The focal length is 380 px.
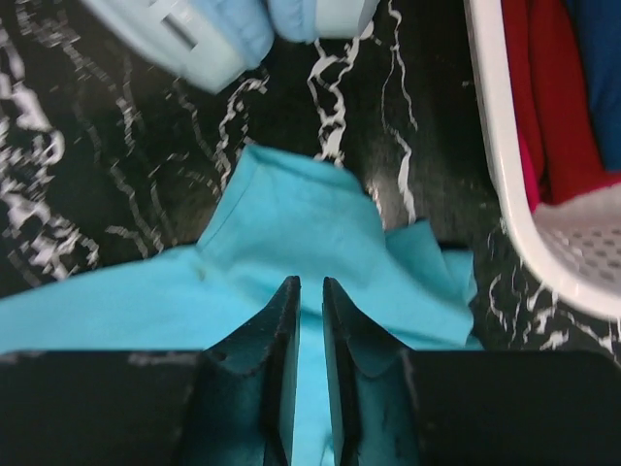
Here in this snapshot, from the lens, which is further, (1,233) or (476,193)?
(1,233)

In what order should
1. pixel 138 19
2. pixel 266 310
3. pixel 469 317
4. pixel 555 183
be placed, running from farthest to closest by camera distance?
pixel 469 317, pixel 555 183, pixel 138 19, pixel 266 310

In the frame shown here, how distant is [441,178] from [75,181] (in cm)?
24.3

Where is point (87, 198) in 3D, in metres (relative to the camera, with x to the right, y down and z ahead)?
(-0.155, -0.026, 0.258)

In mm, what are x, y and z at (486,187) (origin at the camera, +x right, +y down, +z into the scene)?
(109, -31, 239)

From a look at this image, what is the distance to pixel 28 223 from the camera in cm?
26.6

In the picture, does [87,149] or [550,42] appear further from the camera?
[87,149]

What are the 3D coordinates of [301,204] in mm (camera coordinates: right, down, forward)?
(-8, -21, 243)

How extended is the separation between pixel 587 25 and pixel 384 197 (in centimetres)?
12.8

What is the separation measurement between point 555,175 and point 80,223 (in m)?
0.291

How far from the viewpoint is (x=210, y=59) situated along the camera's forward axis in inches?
6.35

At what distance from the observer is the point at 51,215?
263 millimetres

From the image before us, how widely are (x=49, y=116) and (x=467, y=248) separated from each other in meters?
0.286

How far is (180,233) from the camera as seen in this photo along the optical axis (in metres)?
0.260

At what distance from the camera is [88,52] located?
23.3 cm

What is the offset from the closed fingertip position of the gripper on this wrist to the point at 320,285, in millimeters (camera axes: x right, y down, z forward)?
(6, 11, 89)

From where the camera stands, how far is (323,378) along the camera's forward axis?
276 millimetres

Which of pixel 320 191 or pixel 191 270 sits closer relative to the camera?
pixel 320 191

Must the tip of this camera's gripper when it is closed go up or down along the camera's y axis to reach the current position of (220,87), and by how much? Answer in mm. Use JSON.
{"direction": "up", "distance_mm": 89}

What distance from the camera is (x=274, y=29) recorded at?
0.171 meters

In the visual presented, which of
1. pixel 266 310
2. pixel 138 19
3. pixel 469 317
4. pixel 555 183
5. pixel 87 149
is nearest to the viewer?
pixel 266 310

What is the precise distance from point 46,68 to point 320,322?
240mm

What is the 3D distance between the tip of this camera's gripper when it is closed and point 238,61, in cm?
10.4

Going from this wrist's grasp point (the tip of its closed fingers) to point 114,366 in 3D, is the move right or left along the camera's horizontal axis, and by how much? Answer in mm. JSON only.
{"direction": "left", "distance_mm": 16}

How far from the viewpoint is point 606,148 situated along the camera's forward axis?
0.169m

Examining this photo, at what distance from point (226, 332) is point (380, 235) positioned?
0.441ft

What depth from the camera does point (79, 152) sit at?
0.250m
